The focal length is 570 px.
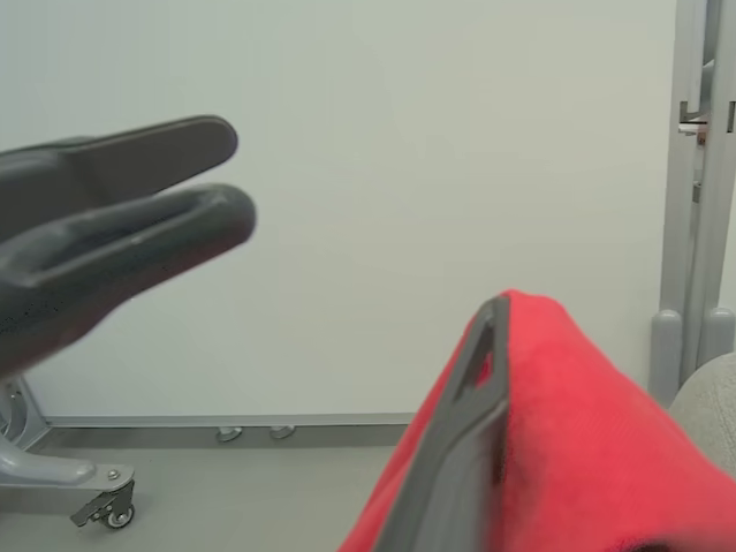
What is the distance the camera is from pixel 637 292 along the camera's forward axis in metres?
0.668

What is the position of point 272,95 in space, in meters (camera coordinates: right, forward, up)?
(-0.107, 0.689, 0.209)

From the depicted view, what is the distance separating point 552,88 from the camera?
1.969 feet

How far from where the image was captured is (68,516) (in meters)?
0.899

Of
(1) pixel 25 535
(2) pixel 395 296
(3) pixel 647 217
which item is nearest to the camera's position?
(3) pixel 647 217

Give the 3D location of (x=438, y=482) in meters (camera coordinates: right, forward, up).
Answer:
(0.009, 0.071, -0.026)

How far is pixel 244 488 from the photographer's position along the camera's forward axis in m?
0.874

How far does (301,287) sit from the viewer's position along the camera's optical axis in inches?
31.03

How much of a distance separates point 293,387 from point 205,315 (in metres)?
0.157

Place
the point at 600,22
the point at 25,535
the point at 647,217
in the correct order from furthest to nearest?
the point at 25,535 > the point at 647,217 > the point at 600,22

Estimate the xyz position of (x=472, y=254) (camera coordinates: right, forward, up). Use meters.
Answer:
(0.132, 0.705, 0.027)

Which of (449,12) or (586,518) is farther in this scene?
(449,12)

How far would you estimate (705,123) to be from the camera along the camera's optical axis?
57.4 centimetres

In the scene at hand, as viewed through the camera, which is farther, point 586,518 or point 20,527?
point 20,527

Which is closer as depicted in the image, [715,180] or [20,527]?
[715,180]

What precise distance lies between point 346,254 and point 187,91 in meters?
0.263

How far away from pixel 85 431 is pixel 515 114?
33.31 inches

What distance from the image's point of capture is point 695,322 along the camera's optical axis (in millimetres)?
659

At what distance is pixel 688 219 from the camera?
615mm

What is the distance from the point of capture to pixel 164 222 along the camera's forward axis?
0.099m

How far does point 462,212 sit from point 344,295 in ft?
0.650

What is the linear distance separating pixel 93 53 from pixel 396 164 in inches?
14.57

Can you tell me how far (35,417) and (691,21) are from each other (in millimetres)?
1077
